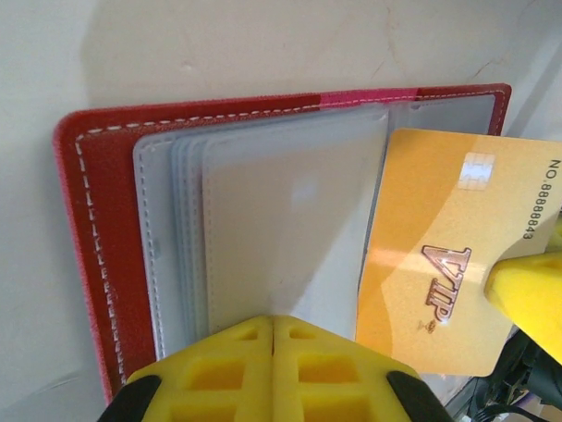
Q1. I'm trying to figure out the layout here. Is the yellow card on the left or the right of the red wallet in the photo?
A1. right

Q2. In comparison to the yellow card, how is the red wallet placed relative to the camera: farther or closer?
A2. closer

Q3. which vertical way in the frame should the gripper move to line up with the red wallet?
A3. up

